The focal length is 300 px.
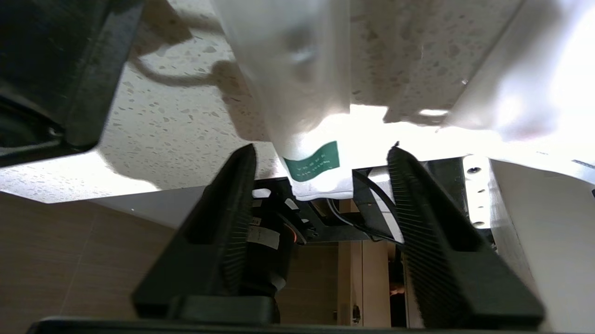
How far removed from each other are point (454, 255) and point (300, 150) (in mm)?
75

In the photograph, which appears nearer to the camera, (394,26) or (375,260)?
(394,26)

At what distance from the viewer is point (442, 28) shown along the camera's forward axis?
8.8cm

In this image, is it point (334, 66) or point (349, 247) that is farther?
point (349, 247)

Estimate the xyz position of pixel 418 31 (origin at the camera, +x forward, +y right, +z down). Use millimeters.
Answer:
(90, 36, -41)

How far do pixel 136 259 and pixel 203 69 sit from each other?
1483 millimetres

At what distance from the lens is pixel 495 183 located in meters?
0.229

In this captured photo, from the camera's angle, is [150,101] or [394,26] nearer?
[394,26]

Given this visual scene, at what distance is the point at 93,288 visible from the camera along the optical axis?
3.891ft

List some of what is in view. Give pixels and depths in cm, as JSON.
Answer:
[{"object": "green label", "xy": [314, 163], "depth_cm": 15.1}]

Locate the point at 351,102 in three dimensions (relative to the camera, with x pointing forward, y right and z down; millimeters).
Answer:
(123, 22, -27)

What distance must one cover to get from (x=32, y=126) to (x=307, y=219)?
33.6 cm

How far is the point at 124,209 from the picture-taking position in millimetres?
1294

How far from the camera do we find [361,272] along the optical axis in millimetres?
1052

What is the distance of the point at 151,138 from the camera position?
6.49 inches

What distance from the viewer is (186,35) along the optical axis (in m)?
0.098

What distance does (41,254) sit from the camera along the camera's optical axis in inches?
41.49

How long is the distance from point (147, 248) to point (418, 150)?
1.506 metres
